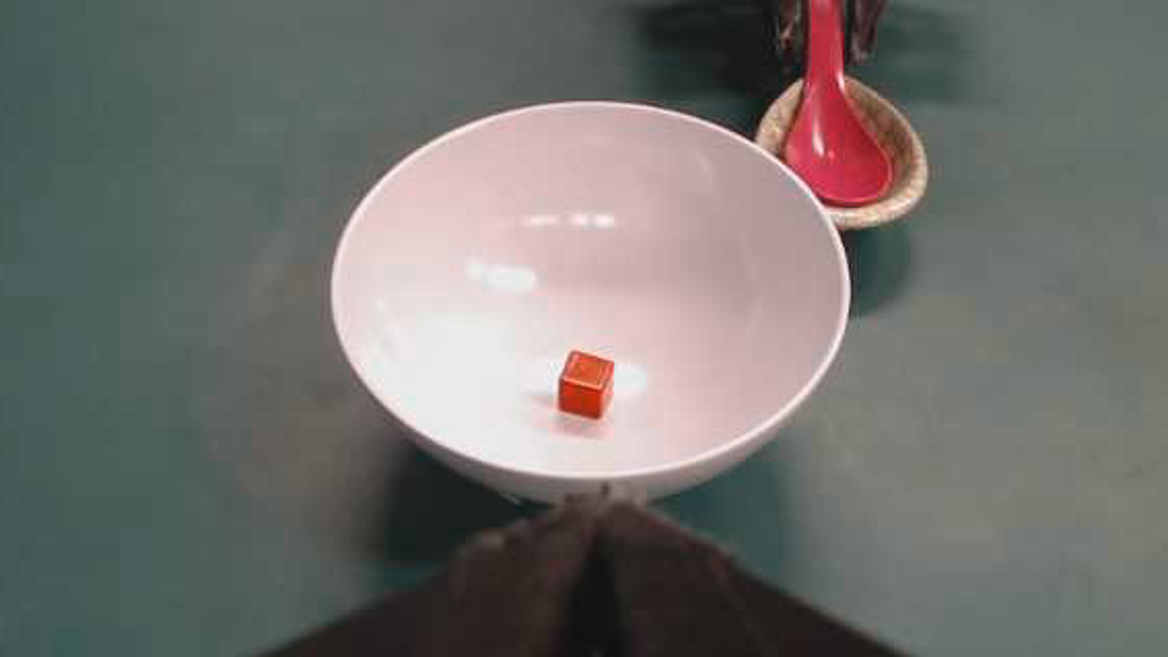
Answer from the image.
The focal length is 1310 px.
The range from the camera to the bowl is 419 mm.
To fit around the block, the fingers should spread 17 mm.
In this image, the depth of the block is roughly 409 mm.
